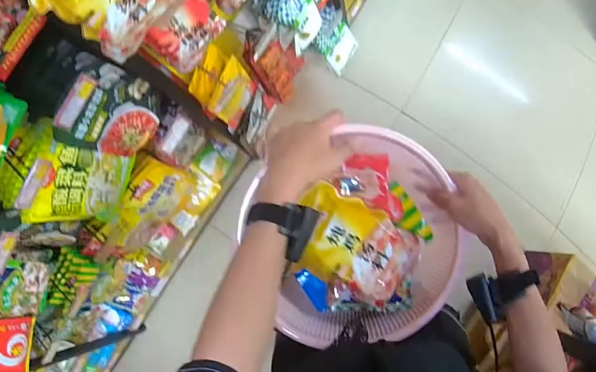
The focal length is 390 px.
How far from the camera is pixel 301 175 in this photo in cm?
45.7

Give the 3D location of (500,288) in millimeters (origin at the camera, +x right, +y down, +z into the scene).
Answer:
(272, 125, 454)

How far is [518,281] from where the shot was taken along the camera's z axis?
1.437ft

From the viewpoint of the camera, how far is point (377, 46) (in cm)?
147.3

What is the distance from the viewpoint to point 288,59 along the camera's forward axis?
1.299 meters

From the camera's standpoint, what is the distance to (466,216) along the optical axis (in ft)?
1.595

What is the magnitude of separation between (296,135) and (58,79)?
0.516 m

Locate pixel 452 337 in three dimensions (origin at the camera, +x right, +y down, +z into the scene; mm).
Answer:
(246, 221, 537)

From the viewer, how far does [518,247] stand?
43.9cm

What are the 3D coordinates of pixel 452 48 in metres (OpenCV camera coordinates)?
(0.645, -0.559, 1.441)

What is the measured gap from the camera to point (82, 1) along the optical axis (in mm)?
379

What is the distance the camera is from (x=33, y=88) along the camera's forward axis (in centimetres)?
64.4

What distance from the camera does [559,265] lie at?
989 mm
